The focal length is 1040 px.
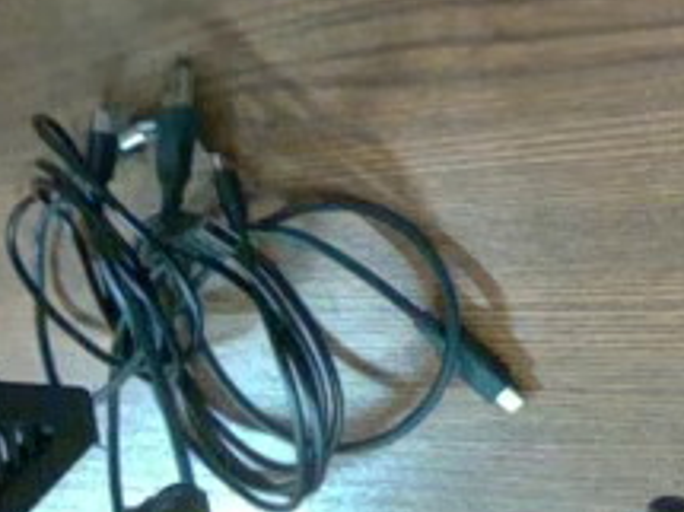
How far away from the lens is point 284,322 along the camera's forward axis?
0.354m

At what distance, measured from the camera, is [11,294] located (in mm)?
432

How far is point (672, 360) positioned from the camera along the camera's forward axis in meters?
0.290

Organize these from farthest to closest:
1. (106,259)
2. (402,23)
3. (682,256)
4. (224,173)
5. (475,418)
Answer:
(106,259), (224,173), (475,418), (402,23), (682,256)

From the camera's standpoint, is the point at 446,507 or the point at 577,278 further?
the point at 446,507

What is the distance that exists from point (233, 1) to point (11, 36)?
0.348 ft

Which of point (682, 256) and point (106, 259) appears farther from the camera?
point (106, 259)

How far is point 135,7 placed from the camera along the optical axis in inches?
14.13

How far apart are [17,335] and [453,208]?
0.688 feet

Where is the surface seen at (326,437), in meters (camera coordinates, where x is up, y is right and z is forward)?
(-0.061, -0.004, 0.357)

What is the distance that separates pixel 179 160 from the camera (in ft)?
1.178

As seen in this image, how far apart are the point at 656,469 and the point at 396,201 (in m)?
0.112

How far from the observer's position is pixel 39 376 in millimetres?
435

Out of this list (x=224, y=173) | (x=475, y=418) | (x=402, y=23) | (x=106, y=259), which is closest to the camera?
(x=402, y=23)

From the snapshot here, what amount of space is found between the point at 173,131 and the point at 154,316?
67 mm

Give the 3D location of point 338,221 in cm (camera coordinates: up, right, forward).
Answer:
(1.2, 0.0, 33.8)

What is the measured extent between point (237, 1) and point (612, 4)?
0.127 meters

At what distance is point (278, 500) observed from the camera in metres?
0.383

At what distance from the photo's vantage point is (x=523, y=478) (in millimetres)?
327

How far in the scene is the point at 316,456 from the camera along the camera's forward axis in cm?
36.0

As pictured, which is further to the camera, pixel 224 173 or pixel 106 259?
pixel 106 259

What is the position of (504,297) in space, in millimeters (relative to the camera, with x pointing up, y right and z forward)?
(-12, 50, 313)

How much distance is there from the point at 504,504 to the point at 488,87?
5.23 inches
